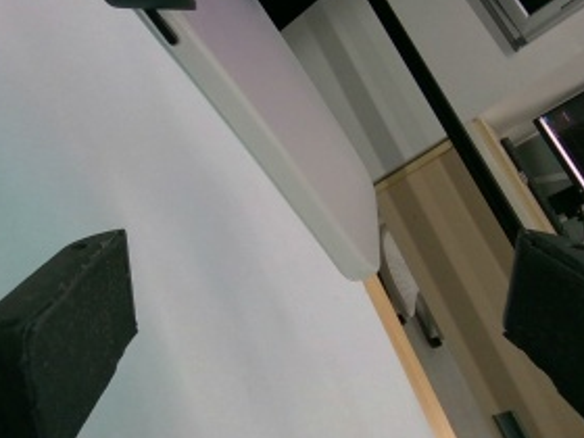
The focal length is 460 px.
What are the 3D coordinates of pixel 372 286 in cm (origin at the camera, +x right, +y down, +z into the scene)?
(9.3, 7.9, 53.1)

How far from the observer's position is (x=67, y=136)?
0.851ft

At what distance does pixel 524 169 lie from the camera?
1.462 metres

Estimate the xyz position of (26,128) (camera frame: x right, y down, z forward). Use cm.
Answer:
(-14.3, -4.9, 23.9)

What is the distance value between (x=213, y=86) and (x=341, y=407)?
0.279 meters

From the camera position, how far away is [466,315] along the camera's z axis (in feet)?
4.558

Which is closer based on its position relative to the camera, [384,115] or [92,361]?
[92,361]

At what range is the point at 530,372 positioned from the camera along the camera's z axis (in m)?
1.290

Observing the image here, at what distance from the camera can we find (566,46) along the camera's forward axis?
4.017 ft

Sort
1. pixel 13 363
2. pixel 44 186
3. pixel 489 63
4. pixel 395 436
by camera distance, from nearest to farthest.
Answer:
1. pixel 13 363
2. pixel 44 186
3. pixel 395 436
4. pixel 489 63

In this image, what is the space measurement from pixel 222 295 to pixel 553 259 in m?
0.234

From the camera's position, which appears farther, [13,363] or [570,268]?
[570,268]

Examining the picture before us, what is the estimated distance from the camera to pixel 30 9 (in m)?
0.287

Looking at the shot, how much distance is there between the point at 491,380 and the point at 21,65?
144.1 centimetres

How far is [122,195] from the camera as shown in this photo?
0.884 ft

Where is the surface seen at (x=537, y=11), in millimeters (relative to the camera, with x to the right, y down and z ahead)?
(667, -566, 1247)

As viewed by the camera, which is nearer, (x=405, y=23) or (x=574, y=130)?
(x=405, y=23)

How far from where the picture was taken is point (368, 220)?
170 mm

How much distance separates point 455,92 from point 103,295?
4.725 ft

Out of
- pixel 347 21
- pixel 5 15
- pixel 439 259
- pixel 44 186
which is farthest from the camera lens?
pixel 347 21

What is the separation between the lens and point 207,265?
11.70 inches

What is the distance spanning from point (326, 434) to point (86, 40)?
0.320 meters

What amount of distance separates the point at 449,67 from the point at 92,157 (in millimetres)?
1323
